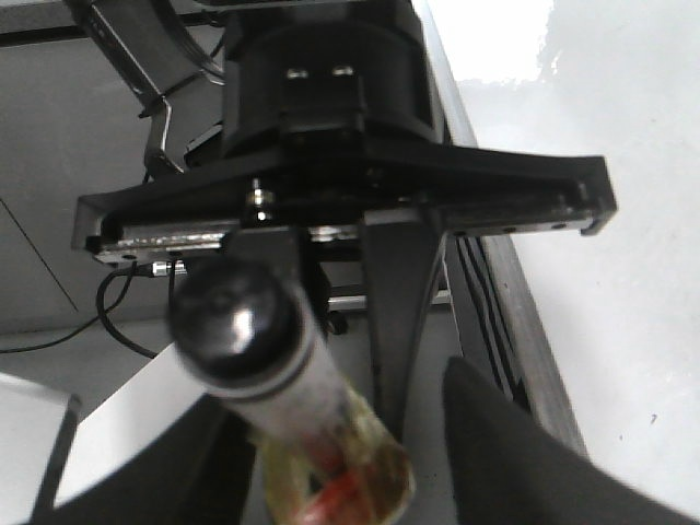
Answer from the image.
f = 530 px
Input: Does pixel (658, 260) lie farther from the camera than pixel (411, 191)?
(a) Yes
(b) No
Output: (a)
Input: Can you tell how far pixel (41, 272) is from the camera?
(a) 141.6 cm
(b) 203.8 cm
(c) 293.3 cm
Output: (a)
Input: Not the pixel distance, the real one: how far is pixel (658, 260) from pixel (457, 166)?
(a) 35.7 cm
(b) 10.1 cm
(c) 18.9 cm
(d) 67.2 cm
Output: (c)
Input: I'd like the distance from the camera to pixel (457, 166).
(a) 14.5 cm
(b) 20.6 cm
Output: (a)
